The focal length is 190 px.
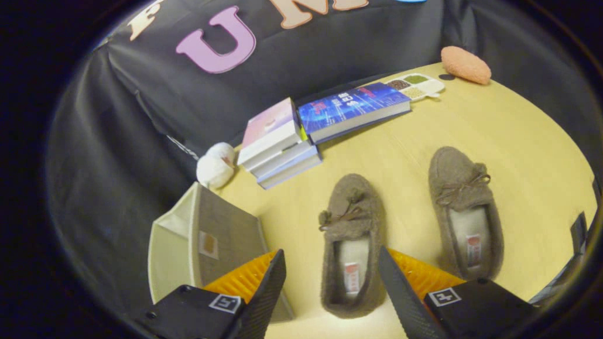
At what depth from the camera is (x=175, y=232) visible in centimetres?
34.4

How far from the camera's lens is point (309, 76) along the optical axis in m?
0.677

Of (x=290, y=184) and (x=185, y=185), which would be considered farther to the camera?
(x=185, y=185)

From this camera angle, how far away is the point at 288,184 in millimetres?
441

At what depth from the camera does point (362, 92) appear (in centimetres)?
46.2

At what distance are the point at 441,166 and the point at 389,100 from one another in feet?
0.853

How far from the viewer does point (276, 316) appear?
0.199 m

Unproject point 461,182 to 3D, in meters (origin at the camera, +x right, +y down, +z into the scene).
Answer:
(0.177, 0.014, 0.160)

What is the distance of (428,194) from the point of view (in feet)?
0.801

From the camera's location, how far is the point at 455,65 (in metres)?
0.329

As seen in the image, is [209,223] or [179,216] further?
[179,216]

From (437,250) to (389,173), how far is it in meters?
0.174

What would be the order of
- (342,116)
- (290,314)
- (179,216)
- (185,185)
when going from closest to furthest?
(290,314) → (179,216) → (342,116) → (185,185)

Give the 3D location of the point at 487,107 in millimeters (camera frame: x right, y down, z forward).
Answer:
(410, -178, 258)

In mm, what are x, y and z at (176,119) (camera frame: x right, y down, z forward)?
(-610, -280, 751)

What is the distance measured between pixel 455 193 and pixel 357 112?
296 millimetres

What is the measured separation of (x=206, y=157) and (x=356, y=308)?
2.024ft

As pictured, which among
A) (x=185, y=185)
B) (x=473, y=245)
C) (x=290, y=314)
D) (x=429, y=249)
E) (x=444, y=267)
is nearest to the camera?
(x=473, y=245)

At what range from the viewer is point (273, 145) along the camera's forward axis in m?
0.407

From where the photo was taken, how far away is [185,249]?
0.349 meters

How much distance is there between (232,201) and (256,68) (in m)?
0.563

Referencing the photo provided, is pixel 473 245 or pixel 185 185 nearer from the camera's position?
pixel 473 245

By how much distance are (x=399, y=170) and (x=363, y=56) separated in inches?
22.90
